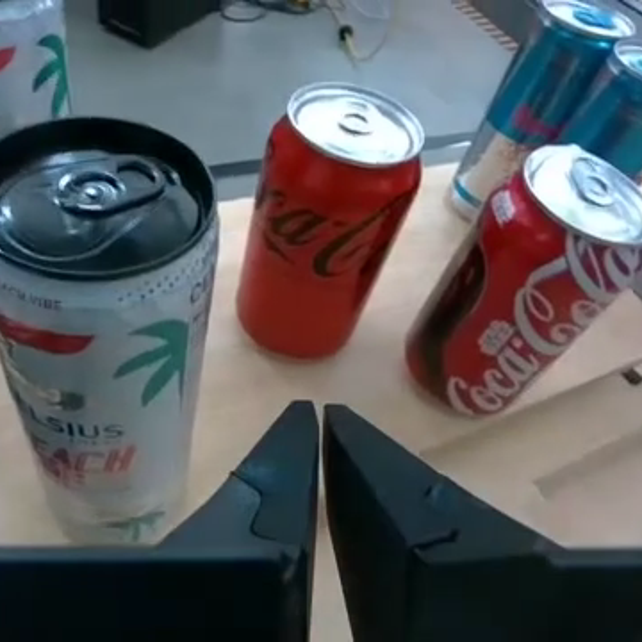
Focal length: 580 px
Q: I'm curious how long the red can located at (x=544, y=264) is. No need to be exact.
A: I'd guess 0.13 meters.
